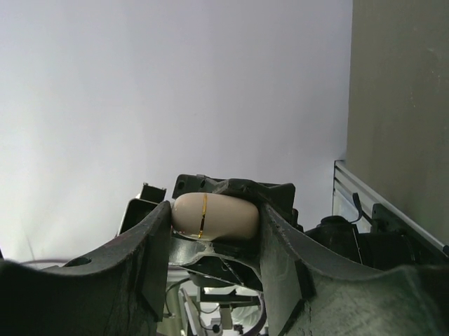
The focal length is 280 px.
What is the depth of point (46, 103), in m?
0.636
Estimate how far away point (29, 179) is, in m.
0.696
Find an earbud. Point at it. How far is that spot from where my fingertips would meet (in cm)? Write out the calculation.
Where the fingertips would meet: pixel (217, 207), depth ~ 14.9 cm
Earbud: pixel (205, 216), depth ~ 12.2 cm
Forward = object depth - fingertip depth = 12.2 - 14.9 = -2.7 cm
Right of the fingertips ~ -0.5 cm
Down from the fingertips ~ 0.0 cm
Straight-line distance = sqrt(forward**2 + right**2 + down**2) = sqrt((-2.7)**2 + (-0.5)**2 + 0.0**2) = 2.7 cm
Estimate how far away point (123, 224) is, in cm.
24.2
